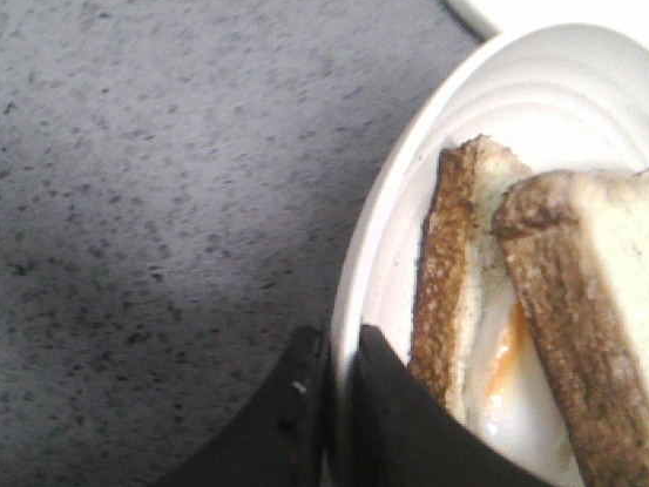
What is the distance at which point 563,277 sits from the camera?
152 mm

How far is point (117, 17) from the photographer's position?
0.162 meters

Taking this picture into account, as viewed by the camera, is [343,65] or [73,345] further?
[343,65]

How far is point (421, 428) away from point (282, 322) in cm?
10.2

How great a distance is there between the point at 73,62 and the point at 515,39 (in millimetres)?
117

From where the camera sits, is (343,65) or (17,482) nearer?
(17,482)

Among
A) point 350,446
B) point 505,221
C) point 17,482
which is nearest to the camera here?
point 350,446

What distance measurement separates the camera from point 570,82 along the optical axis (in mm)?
183

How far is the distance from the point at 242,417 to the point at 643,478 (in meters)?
0.105

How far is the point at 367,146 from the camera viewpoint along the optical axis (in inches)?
8.13

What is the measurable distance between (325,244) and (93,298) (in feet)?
0.242

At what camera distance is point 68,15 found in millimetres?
155

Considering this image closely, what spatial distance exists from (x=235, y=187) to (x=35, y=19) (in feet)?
0.222

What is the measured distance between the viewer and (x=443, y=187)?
0.546 ft

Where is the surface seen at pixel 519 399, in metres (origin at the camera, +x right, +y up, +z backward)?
(0.055, -0.044, -0.163)

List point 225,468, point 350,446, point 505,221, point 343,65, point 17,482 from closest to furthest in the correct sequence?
point 225,468 < point 350,446 < point 17,482 < point 505,221 < point 343,65

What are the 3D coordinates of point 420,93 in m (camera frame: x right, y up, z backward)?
(0.038, 0.059, -0.224)

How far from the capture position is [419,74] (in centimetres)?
22.5

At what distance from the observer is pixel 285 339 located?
18.0 cm

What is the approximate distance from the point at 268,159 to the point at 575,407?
114 millimetres

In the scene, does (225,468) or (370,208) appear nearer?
(225,468)

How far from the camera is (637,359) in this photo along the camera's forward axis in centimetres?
14.3

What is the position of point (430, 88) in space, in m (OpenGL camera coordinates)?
(0.042, 0.062, -0.227)
